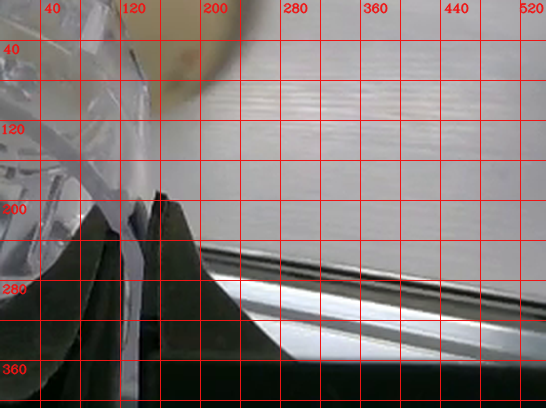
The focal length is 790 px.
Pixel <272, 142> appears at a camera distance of 14.7 in.
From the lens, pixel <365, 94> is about 13.6 in away.
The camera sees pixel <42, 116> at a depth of 4.9 in.
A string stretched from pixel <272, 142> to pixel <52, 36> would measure 8.9 in.
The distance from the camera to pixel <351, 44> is 13.4 in.
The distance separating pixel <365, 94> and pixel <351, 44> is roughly 0.9 in.
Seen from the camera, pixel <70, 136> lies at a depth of 4.8 in.
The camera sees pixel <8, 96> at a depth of 4.7 in.
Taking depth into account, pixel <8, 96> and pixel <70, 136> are 0.5 in apart.
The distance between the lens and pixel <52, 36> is 6.0 in.
